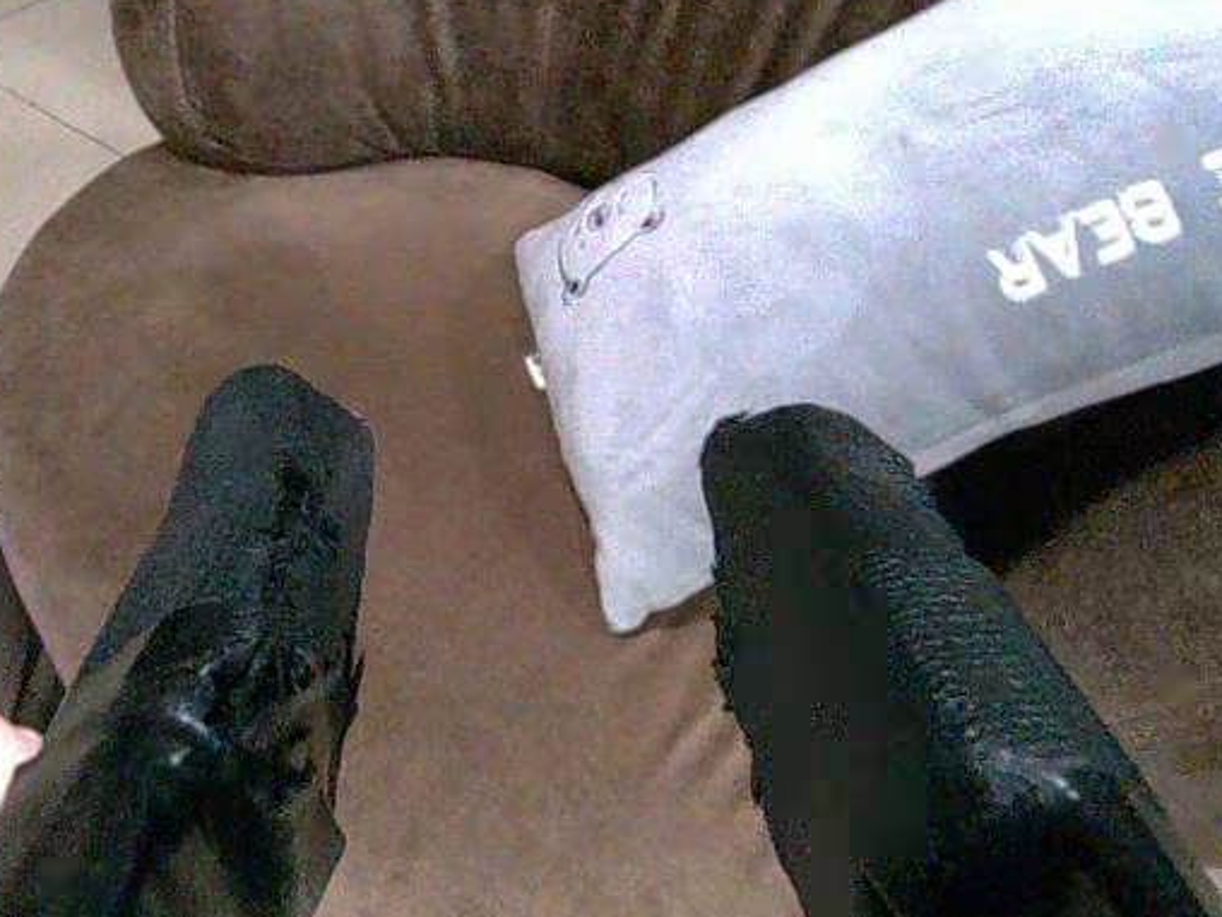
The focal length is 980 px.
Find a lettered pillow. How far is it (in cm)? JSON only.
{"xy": [958, 237], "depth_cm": 40.0}
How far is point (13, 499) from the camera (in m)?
0.53
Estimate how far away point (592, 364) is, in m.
0.50
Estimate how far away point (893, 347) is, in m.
0.41
